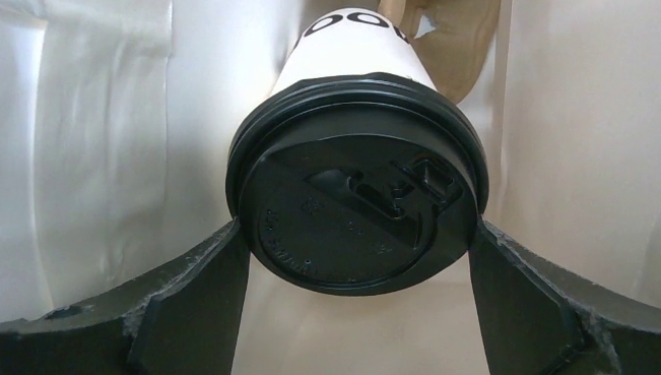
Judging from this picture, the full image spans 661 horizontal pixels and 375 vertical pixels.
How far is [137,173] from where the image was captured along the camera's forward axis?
287mm

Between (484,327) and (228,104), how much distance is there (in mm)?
223

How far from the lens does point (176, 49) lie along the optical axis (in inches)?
10.96

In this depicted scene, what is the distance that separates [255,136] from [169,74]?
0.578ft

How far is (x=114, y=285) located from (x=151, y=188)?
0.068 metres

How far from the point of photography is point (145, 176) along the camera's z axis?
0.948 ft

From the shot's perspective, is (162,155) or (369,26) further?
(162,155)

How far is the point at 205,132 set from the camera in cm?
29.5

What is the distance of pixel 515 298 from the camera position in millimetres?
100

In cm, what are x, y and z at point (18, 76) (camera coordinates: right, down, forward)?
(-17.0, -6.1, 25.2)

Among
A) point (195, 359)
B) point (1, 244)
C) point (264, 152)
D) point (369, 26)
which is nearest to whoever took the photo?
point (195, 359)

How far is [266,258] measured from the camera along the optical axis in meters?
0.142

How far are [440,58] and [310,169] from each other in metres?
0.163

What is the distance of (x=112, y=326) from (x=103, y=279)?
0.253 metres

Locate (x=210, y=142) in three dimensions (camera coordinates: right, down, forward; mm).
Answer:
(-79, -30, 298)

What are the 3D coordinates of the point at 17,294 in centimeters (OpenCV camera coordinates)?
(-18.4, 6.3, 27.4)

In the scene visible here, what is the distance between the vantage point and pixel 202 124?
0.963ft

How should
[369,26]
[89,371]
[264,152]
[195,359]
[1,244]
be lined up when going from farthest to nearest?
[1,244] > [369,26] > [264,152] > [195,359] > [89,371]

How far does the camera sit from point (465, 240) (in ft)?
0.460

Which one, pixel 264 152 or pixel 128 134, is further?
pixel 128 134

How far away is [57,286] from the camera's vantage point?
0.282 m

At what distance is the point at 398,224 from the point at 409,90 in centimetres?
4.0

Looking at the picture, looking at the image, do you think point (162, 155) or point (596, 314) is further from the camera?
point (162, 155)
